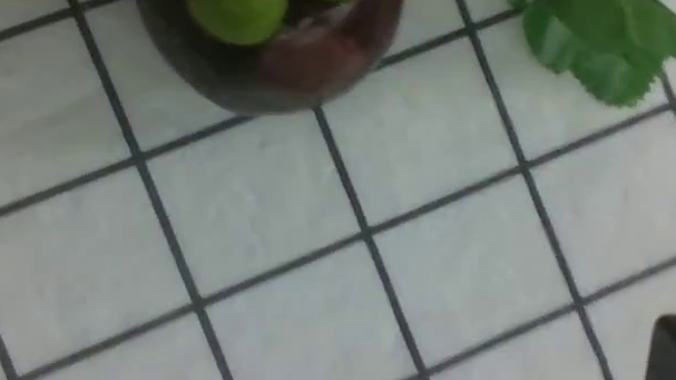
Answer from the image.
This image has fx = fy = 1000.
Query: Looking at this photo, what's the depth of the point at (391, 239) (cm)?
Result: 26.7
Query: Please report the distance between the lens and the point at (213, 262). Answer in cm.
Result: 25.7
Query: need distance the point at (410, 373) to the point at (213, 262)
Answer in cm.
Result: 6.0
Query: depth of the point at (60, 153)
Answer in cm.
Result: 25.0
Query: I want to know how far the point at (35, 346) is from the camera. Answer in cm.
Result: 24.8
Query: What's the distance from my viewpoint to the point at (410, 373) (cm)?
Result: 26.7
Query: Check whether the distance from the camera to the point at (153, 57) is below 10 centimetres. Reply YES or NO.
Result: NO.
